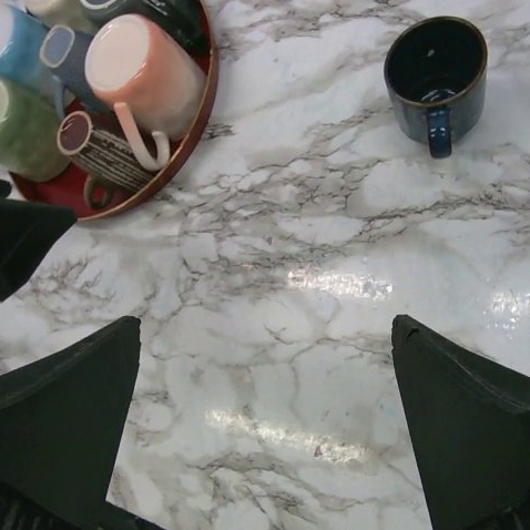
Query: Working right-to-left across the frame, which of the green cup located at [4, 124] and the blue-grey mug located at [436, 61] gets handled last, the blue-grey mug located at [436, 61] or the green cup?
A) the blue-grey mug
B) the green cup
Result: B
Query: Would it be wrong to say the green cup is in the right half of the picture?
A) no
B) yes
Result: B
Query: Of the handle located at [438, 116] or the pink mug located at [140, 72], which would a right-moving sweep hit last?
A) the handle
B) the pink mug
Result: A
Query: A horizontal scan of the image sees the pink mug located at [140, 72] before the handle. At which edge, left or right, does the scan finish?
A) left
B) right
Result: B
